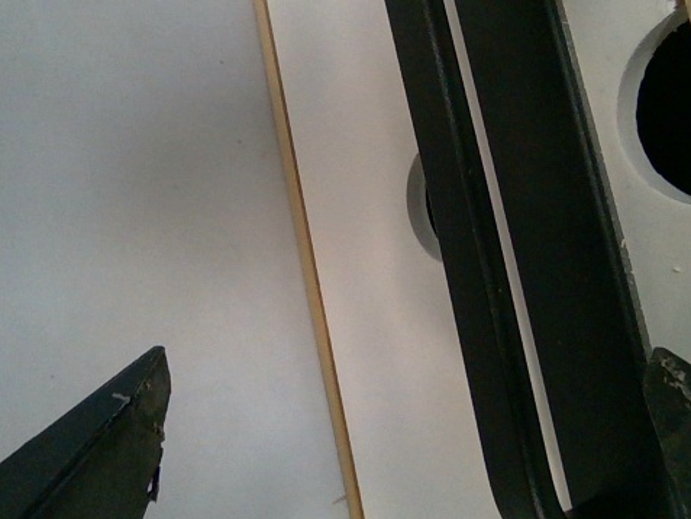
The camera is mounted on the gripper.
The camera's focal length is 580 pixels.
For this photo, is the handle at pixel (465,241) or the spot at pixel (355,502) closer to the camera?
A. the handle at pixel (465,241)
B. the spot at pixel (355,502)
A
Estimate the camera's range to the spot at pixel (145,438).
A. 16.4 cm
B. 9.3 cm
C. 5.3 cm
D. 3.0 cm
B
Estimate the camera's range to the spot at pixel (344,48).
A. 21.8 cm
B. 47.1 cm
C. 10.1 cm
A
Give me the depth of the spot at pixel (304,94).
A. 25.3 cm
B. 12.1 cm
A
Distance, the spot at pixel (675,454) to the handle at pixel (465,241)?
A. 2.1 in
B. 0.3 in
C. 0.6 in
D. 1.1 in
A
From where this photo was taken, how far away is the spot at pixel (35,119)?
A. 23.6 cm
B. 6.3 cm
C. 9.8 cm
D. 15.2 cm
A
